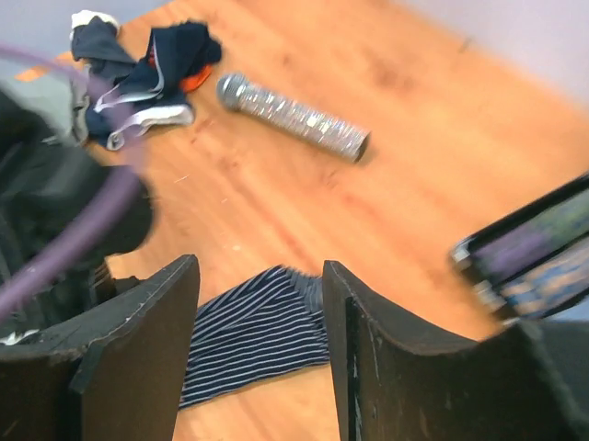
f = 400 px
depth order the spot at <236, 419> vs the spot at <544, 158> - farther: spot at <544, 158>
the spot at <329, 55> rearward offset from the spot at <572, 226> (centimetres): 22
